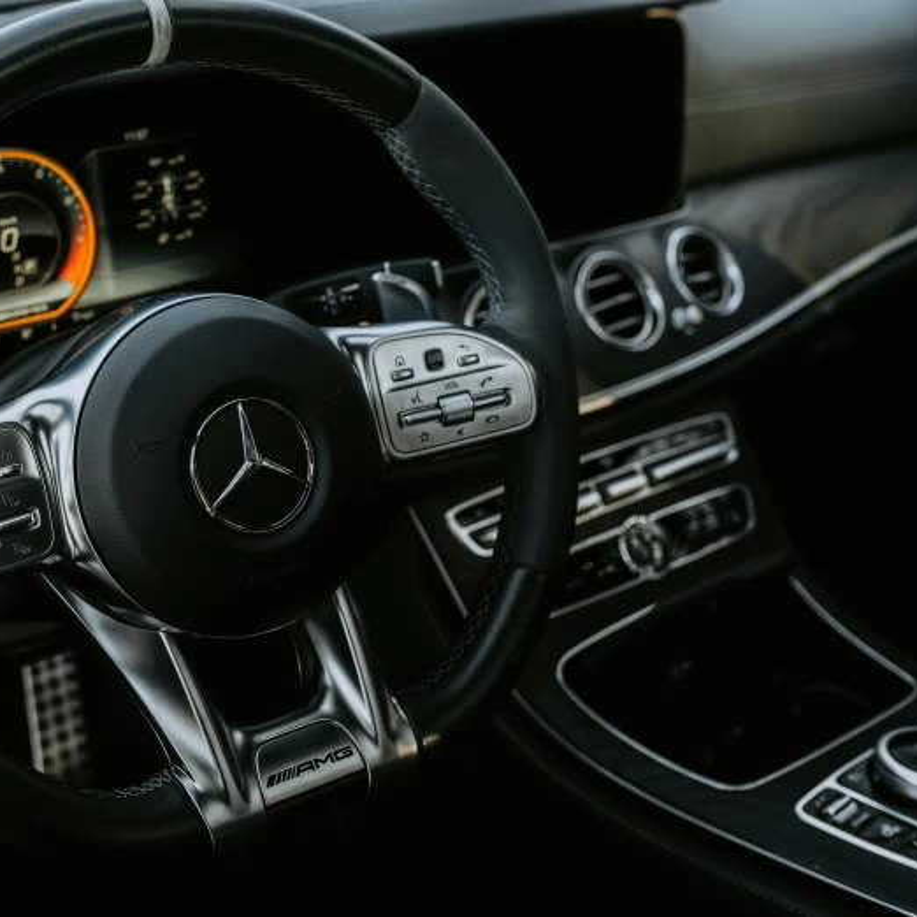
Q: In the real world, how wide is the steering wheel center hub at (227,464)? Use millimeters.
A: 152mm.
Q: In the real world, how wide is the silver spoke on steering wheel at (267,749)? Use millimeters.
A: 130mm.
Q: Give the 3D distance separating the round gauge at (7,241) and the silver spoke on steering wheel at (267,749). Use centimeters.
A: 32.2cm.
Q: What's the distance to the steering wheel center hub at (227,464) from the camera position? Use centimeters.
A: 95.9cm.
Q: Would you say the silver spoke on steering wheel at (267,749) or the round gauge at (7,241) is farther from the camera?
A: The round gauge.
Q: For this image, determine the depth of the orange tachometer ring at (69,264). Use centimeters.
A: 118.0cm.
